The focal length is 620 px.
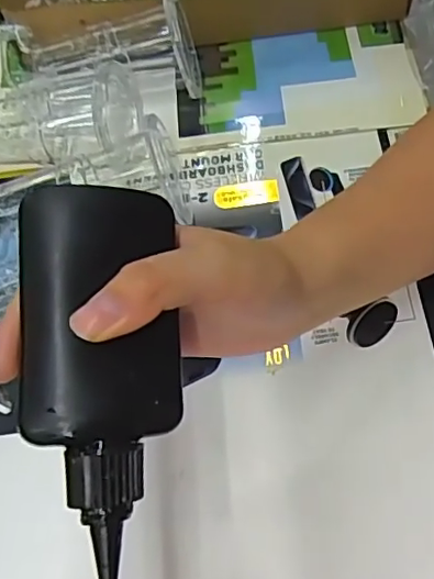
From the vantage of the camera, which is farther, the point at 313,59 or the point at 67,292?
the point at 313,59

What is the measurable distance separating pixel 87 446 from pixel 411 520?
0.639ft

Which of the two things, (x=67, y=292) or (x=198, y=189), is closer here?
(x=67, y=292)

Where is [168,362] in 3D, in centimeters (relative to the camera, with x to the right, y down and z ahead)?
(-1.6, 2.6, 22.7)

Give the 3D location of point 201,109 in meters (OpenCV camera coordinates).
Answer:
(-0.009, -0.132, 0.457)

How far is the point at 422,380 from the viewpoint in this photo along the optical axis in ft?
1.141

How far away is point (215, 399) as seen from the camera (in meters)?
0.354

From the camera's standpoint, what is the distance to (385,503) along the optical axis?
0.328 metres

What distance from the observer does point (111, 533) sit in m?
0.219

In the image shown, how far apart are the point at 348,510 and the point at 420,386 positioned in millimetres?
80

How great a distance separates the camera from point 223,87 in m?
0.464

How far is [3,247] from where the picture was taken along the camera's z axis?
0.386 m

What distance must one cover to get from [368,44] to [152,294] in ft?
1.127

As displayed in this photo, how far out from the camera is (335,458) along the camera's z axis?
34.1 cm

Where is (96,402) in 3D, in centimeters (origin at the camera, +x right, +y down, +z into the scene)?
(-3.9, 3.8, 21.7)

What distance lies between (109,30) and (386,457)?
33.1 cm

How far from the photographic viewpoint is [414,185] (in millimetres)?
312

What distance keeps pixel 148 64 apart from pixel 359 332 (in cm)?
24.0

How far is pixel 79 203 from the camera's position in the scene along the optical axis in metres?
0.229
